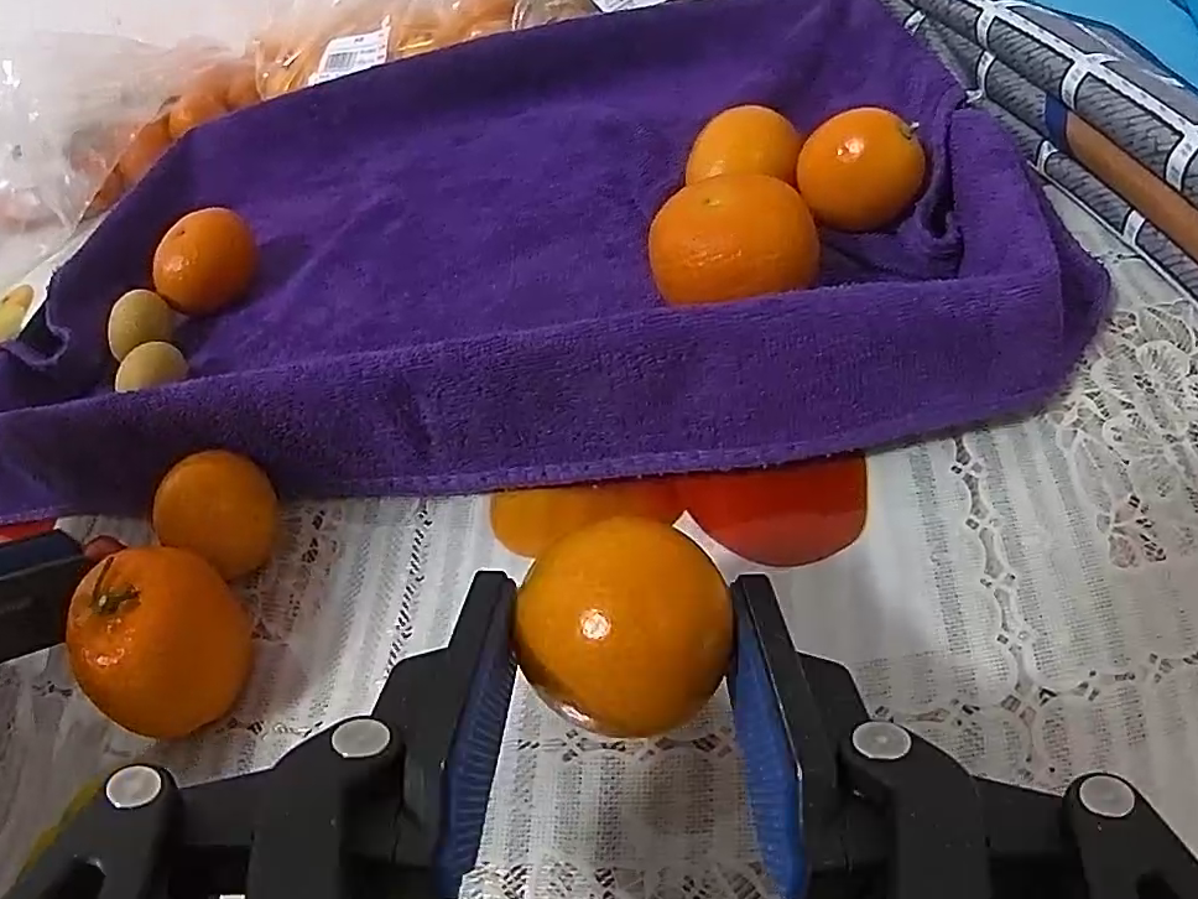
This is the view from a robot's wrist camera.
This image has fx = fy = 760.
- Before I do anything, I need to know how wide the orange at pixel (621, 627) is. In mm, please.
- 32 mm
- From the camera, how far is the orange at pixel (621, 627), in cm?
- 9.7 cm
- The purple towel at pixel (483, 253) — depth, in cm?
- 23.5 cm
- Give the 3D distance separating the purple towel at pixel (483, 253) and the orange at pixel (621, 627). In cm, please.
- 16.3 cm
